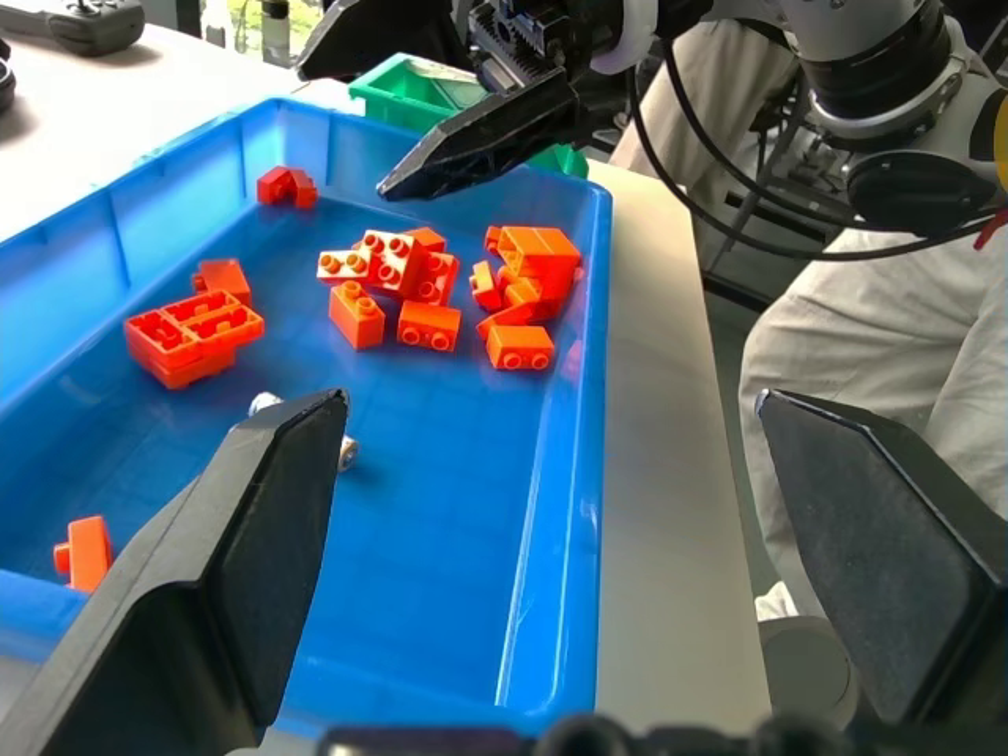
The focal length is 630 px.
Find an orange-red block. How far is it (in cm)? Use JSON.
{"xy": [82, 558], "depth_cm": 18.0}
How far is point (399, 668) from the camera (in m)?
0.19
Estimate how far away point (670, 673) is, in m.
0.22
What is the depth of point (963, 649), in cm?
6.1
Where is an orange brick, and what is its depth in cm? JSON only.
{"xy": [355, 314], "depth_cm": 30.4}
